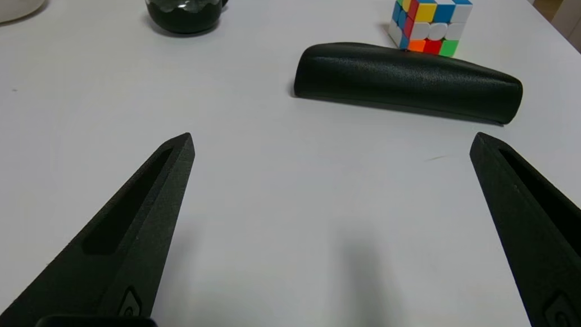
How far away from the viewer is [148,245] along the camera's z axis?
91mm

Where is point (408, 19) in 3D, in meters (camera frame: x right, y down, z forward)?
(0.120, -0.146, 0.368)

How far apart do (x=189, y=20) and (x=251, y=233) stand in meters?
0.252

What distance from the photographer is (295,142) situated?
10.96 inches

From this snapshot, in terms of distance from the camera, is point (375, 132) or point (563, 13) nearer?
point (375, 132)

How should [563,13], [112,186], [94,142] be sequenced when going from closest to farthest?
[112,186]
[94,142]
[563,13]

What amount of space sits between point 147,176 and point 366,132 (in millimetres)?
215

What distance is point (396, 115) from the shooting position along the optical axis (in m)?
0.312

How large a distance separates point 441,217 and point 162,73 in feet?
0.870

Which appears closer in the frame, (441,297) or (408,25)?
(441,297)

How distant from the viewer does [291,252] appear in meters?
0.207

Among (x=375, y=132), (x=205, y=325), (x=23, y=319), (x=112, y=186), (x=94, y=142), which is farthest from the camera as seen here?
(x=375, y=132)

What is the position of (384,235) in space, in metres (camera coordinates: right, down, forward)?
(0.056, 0.043, 0.219)

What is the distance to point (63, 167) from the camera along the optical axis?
245 mm

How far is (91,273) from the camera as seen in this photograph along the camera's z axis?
0.075 metres

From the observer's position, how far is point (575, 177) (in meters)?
0.267

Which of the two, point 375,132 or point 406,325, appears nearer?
point 406,325

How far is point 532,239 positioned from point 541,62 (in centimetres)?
39.7

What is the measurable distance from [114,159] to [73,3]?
303mm

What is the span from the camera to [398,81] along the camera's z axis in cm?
29.5

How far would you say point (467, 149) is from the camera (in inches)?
11.24

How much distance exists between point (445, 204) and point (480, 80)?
4.62 inches

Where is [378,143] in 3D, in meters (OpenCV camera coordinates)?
(0.069, -0.015, 0.283)
